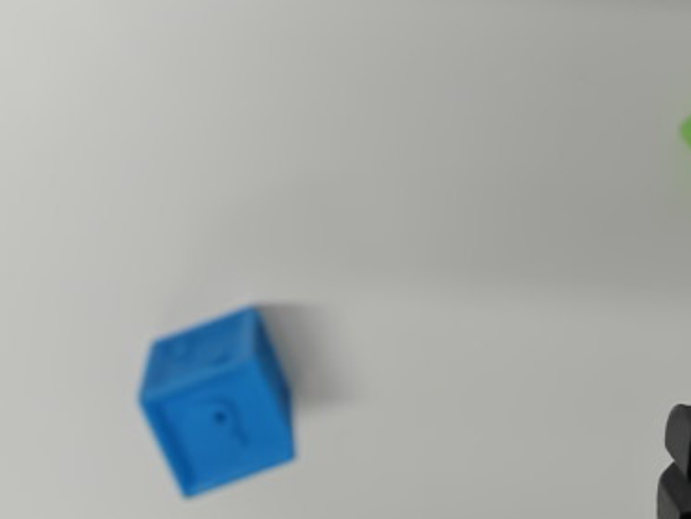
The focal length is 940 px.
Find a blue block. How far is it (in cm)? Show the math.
Location: (215, 401)
Edges: (190, 330), (244, 476)
Size in the image = sqrt((244 - 190)**2 + (476 - 330)**2) = 156 px
True size ~ 7.0 cm
Depth = focal length * true size / size in the image = 940 * 7.0 / 156 = 42.2 cm
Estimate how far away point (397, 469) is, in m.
0.469
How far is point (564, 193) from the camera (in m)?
0.431
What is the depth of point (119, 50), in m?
0.408
